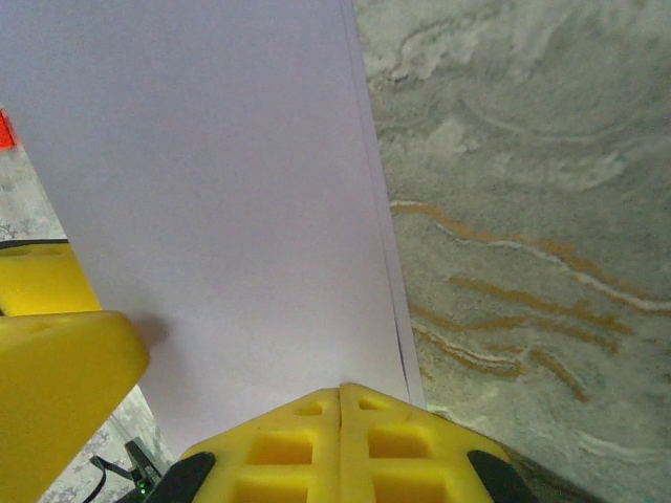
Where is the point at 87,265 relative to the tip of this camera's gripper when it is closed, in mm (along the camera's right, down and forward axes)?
(-65, -32, 12)

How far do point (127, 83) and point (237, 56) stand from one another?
0.026 meters

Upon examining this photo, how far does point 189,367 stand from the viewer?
0.358ft

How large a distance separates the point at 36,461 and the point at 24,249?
0.088 meters

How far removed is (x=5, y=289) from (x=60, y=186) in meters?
0.056

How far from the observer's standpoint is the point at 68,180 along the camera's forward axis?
93mm

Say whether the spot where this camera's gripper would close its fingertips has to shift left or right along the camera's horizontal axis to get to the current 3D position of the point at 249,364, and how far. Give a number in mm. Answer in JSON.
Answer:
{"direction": "left", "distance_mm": 22}

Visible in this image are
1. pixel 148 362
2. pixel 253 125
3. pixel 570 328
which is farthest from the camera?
pixel 148 362

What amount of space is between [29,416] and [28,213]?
1.476 feet

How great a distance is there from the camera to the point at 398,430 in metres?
0.071

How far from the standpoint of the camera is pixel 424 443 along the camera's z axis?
7.0cm

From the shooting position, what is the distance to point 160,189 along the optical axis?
0.085 meters

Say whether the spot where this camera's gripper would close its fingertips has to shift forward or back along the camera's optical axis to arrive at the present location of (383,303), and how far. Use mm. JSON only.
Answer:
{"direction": "back", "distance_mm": 20}

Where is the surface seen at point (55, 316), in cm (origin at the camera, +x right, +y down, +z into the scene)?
(-5.9, 1.4, 8.5)

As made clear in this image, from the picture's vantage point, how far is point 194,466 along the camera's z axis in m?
0.061

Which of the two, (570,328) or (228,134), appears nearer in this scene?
(570,328)

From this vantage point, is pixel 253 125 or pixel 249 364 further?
pixel 249 364

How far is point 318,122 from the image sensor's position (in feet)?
0.216

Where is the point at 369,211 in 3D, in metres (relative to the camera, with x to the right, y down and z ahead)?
(0.005, -0.007, 0.068)

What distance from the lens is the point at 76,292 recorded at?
128 mm

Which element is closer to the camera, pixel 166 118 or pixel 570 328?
pixel 570 328

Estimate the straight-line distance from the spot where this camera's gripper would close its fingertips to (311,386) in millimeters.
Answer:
8

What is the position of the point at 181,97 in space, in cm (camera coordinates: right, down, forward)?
(-2.8, -2.8, 7.4)

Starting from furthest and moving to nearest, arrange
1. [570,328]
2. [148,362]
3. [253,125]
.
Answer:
[148,362] → [253,125] → [570,328]

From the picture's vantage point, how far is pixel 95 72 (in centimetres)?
7.8

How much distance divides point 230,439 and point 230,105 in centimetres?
5.7

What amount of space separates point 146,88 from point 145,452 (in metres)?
0.477
